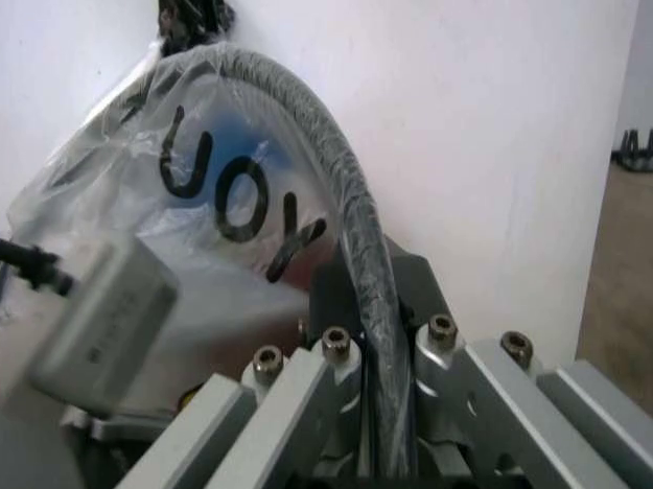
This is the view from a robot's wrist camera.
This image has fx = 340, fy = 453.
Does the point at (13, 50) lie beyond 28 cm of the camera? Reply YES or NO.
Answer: YES
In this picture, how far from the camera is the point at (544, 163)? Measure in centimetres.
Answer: About 43.2 cm
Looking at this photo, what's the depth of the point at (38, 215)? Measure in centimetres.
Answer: About 16.8 cm
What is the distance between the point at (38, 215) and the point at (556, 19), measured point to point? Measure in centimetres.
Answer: About 49.9 cm
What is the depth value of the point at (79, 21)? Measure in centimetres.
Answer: About 38.8 cm
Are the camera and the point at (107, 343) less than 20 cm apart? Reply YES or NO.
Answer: YES
